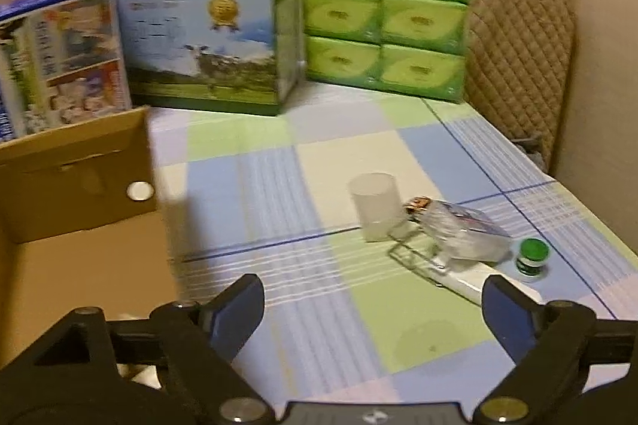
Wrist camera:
Question: For a two-finger grasp, how wide is the frosted cup near (373, 192)? No need to be exact.
Answer: Approximately 0.05 m.

Question: Next, the distance between the cardboard box near (41, 232) and the frosted cup near (373, 192). No need to be exact.
Answer: Approximately 0.38 m.

Question: What is the depth value of the frosted cup near (373, 192)? No need to be exact.
Answer: Approximately 0.47 m.

